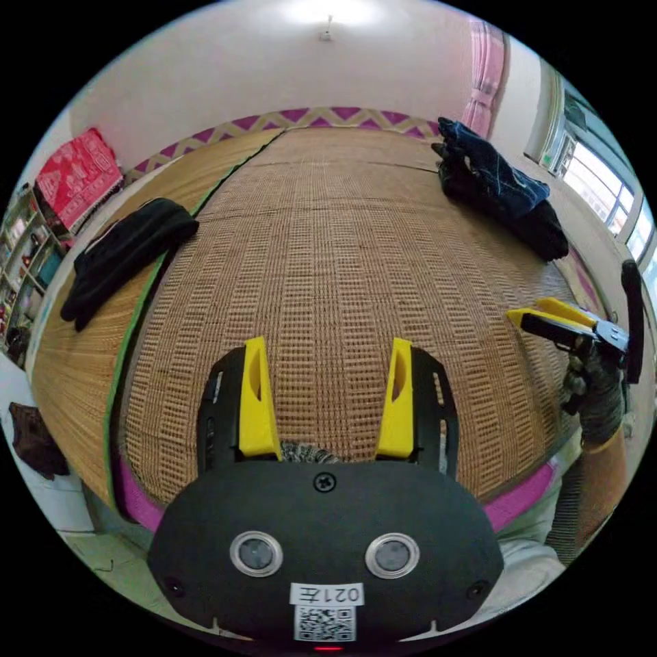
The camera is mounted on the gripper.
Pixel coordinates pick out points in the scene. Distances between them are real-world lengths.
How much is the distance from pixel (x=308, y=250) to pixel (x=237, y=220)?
6.8 inches
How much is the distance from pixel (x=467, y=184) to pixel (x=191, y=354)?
24.6 inches
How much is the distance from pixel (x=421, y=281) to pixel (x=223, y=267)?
10.8 inches
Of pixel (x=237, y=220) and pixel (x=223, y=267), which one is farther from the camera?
Pixel (x=237, y=220)
